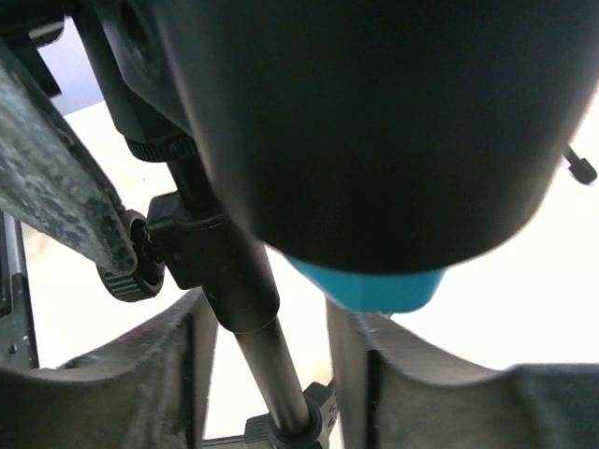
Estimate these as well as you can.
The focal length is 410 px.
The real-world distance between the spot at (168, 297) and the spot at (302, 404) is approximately 0.233 meters.
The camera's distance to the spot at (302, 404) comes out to 0.125 meters.
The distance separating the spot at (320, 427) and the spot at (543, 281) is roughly 0.246 meters.
